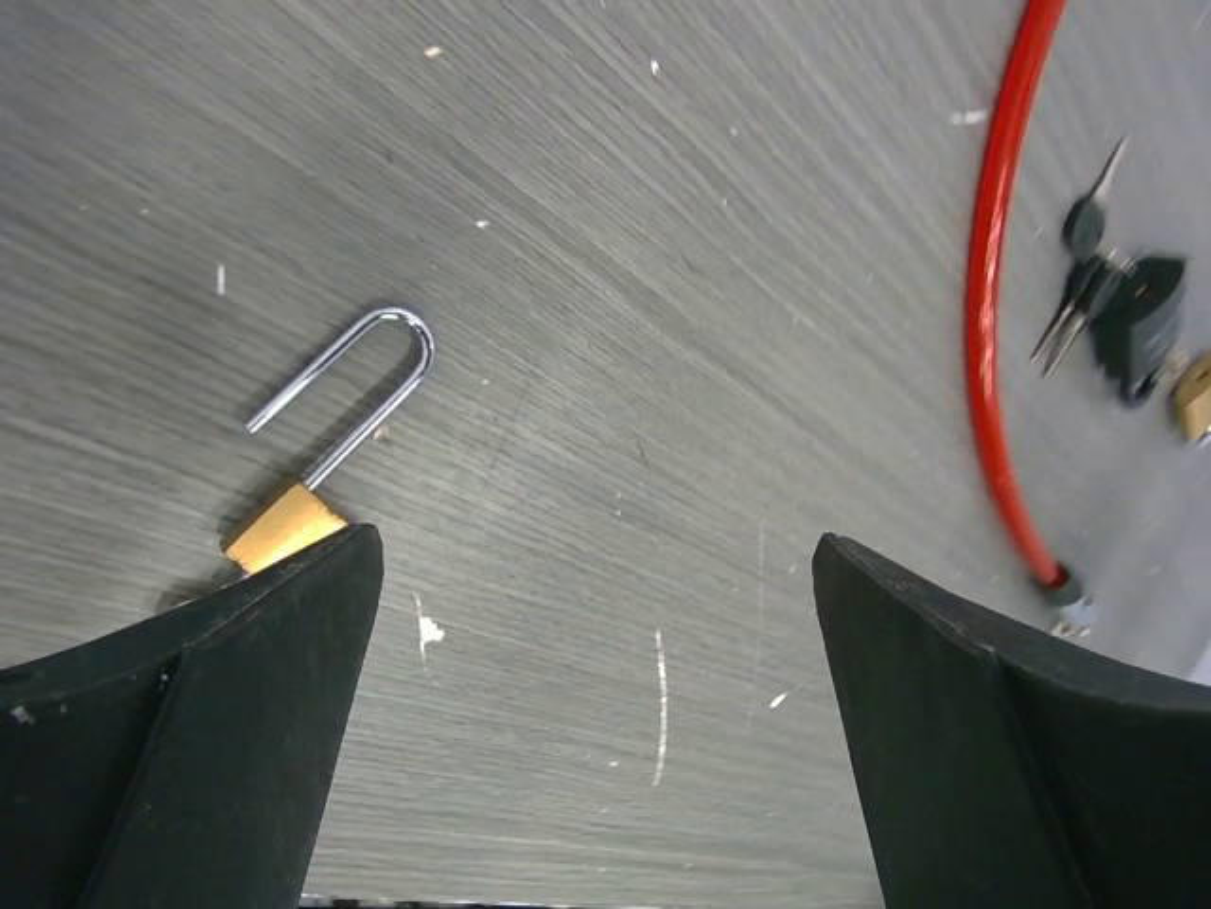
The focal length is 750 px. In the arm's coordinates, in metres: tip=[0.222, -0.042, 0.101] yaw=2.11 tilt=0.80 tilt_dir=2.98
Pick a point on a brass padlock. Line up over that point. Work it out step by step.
Brass padlock: pixel (296, 519)
Where the gripper would land: (430, 437)
Offset right in the image ~ -0.041 m
Offset up in the image ~ -0.014 m
Image right, in the arm's axes = (cos(yaw), sin(yaw)) = (cos(2.11), sin(2.11)) = (-0.513, 0.858)
Image up, in the arm's axes = (-sin(yaw), cos(yaw)) = (-0.858, -0.513)
Move = offset right * image right + offset up * image up = -0.041 * (-0.513, 0.858) + (-0.014) * (-0.858, -0.513) = (0.033, -0.028) m
Target = tip + move = (0.222, -0.042) + (0.033, -0.028) = (0.255, -0.070) m
Length of the move = sqrt(0.033**2 + (-0.028)**2) = 0.043 m
Lined up to begin with (within 0.02 m)? 0.043 >= 0.02, so no
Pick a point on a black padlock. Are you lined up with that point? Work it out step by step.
Black padlock: pixel (1132, 336)
Where the gripper would land: (430, 437)
Offset right in the image ~ 0.371 m
Offset up in the image ~ 0.010 m
Image right, in the arm's axes = (cos(yaw), sin(yaw)) = (cos(2.11), sin(2.11)) = (-0.513, 0.858)
Image up, in the arm's axes = (-sin(yaw), cos(yaw)) = (-0.858, -0.513)
Move = offset right * image right + offset up * image up = 0.371 * (-0.513, 0.858) + 0.010 * (-0.858, -0.513) = (-0.199, 0.313) m
Target = tip + move = (0.222, -0.042) + (-0.199, 0.313) = (0.023, 0.271) m
Length of the move = sqrt((-0.199)**2 + 0.313**2) = 0.371 m
Lined up (within 0.02 m)? 0.371 >= 0.02, so no
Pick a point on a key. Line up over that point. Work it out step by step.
Key: pixel (1087, 216)
Where the gripper would land: (430, 437)
Offset right in the image ~ 0.335 m
Offset up in the image ~ 0.069 m
Image right, in the arm's axes = (cos(yaw), sin(yaw)) = (cos(2.11), sin(2.11)) = (-0.513, 0.858)
Image up, in the arm's axes = (-sin(yaw), cos(yaw)) = (-0.858, -0.513)
Move = offset right * image right + offset up * image up = 0.335 * (-0.513, 0.858) + 0.069 * (-0.858, -0.513) = (-0.231, 0.252) m
Target = tip + move = (0.222, -0.042) + (-0.231, 0.252) = (-0.009, 0.210) m
Length of the move = sqrt((-0.231)**2 + 0.252**2) = 0.342 m
Lined up to begin with (within 0.02 m)? 0.342 >= 0.02, so no
